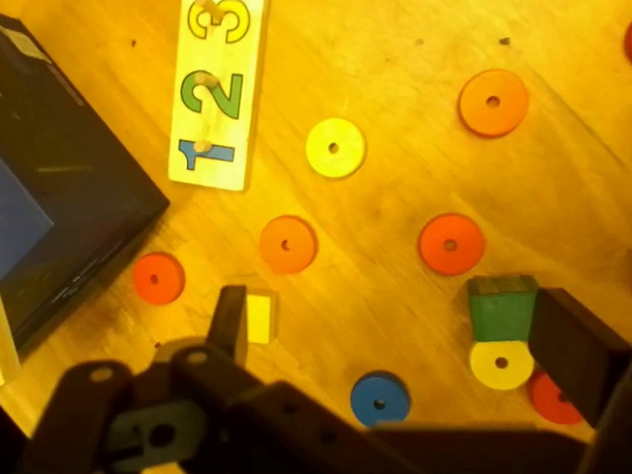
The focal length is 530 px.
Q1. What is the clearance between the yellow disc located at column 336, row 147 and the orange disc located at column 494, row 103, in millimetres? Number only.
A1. 57

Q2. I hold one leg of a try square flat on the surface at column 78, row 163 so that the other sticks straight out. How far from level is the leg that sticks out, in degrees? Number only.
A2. 1

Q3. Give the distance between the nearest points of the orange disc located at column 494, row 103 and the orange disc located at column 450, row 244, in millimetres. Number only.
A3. 48

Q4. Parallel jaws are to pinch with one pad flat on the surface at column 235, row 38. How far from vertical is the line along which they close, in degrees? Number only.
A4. 1

